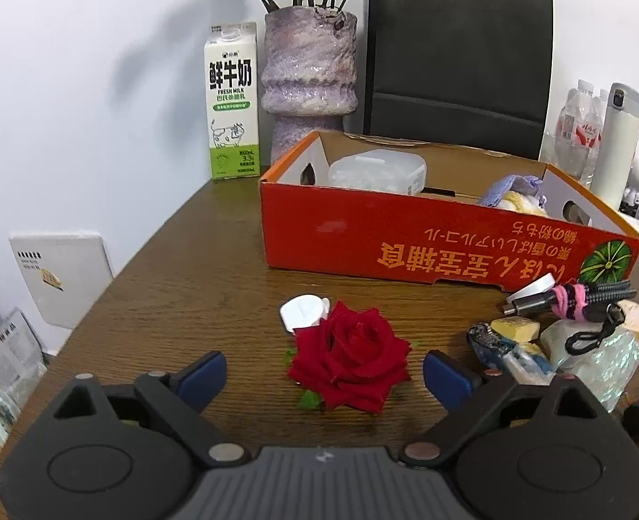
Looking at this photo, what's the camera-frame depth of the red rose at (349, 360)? The red rose at (349, 360) is at a depth of 149 millimeters.
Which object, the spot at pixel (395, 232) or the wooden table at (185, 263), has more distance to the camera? For the spot at pixel (395, 232) versus the wooden table at (185, 263), the deeper object is the wooden table at (185, 263).
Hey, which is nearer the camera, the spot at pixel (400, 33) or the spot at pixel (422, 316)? Out of the spot at pixel (400, 33) and the spot at pixel (422, 316), closest to the camera is the spot at pixel (422, 316).
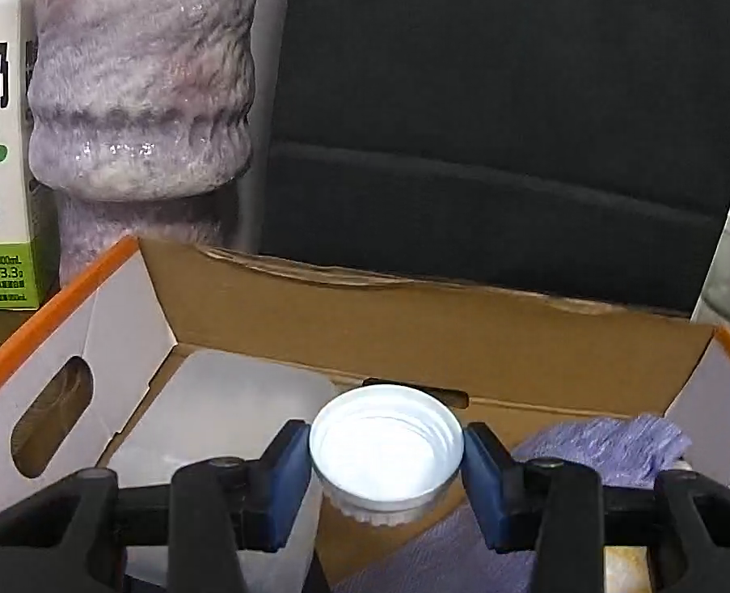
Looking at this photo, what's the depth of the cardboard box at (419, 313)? The cardboard box at (419, 313) is at a depth of 310 millimeters.
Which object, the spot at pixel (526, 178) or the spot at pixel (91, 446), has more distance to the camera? For the spot at pixel (526, 178) versus the spot at pixel (91, 446), the deeper object is the spot at pixel (526, 178).
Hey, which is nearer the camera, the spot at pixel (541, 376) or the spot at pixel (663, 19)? Out of the spot at pixel (541, 376) and the spot at pixel (663, 19), closest to the camera is the spot at pixel (663, 19).
